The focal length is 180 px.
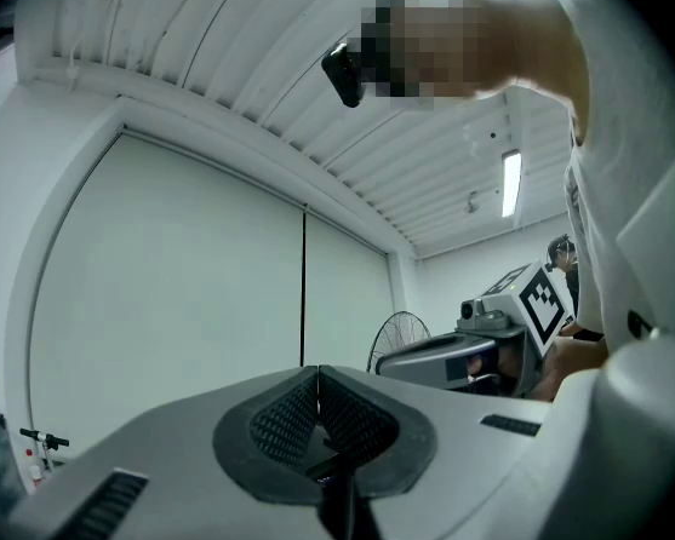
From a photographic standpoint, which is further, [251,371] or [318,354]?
[318,354]

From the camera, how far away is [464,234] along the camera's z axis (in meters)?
2.902

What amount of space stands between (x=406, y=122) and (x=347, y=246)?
1.374m

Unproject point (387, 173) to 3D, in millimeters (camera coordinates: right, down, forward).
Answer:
(539, -1027, 1832)

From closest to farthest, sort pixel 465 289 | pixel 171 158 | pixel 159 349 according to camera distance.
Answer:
pixel 159 349, pixel 171 158, pixel 465 289

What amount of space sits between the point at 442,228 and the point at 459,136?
5.437 feet

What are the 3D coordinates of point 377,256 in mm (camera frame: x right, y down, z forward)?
(588, -207, 2681)

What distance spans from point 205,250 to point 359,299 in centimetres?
159.2

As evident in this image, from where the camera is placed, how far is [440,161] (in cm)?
166.0

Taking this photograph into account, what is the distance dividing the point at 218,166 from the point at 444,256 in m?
3.540

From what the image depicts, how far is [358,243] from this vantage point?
235.1 centimetres

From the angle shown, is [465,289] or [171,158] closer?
[171,158]

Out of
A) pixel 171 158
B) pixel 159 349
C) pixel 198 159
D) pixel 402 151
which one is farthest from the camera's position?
pixel 402 151

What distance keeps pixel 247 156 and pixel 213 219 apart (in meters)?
0.555

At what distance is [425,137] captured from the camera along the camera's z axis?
1.419 m

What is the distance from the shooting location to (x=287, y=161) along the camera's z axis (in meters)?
1.401

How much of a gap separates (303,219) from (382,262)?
4.865 ft

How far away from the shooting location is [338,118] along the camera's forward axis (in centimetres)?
125.1

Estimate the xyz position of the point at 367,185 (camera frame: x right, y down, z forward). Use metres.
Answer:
(0.351, -0.953, 1.988)

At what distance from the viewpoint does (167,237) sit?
811mm

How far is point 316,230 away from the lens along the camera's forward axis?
5.953ft

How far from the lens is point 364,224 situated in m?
2.192

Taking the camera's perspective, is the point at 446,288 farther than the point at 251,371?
Yes
